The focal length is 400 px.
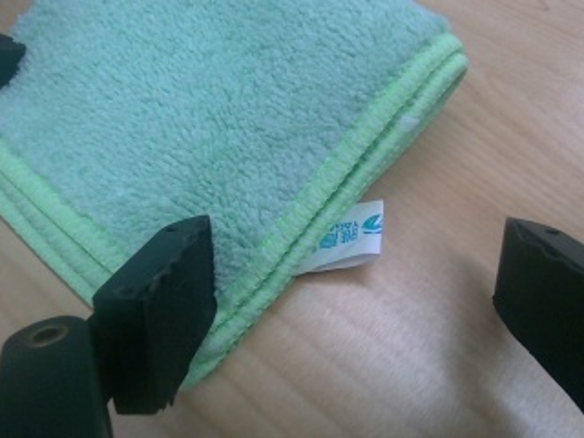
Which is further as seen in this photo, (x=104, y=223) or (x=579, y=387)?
(x=104, y=223)

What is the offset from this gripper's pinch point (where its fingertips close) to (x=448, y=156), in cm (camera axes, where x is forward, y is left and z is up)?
(1.3, -3.3, 2.9)

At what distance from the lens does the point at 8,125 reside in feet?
0.423

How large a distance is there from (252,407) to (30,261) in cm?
7.5

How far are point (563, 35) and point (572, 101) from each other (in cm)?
3.4

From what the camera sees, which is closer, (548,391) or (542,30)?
(548,391)

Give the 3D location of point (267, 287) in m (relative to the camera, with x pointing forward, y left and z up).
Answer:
(0.091, 0.005, -0.016)

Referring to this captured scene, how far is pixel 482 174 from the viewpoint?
0.396ft

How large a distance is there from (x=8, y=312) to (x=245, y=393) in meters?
0.067

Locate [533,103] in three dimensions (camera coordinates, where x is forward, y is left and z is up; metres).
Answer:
(0.132, -0.085, 0.041)

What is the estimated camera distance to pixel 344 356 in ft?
0.326

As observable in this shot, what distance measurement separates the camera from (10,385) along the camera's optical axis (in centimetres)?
5.3

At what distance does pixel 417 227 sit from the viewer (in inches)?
4.48

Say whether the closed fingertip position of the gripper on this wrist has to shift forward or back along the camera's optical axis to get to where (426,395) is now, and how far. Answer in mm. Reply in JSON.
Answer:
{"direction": "back", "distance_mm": 17}

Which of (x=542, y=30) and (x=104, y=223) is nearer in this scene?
(x=104, y=223)

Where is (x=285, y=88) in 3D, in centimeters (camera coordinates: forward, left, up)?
(11.1, 0.2, 3.6)

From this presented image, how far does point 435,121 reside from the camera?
0.430 feet

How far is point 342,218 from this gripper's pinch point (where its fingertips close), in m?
0.020

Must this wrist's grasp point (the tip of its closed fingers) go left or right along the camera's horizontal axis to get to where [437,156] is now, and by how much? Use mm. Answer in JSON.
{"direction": "right", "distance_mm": 29}

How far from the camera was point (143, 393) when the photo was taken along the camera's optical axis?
6.5 centimetres

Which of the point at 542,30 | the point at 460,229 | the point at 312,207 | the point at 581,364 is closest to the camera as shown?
the point at 581,364

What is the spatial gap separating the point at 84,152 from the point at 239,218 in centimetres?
4.7

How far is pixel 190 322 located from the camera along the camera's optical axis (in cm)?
7.7

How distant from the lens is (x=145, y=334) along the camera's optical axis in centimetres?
6.3

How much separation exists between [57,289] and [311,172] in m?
0.073

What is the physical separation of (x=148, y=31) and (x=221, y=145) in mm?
40

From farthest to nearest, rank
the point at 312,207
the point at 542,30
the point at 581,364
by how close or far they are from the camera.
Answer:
the point at 542,30
the point at 312,207
the point at 581,364
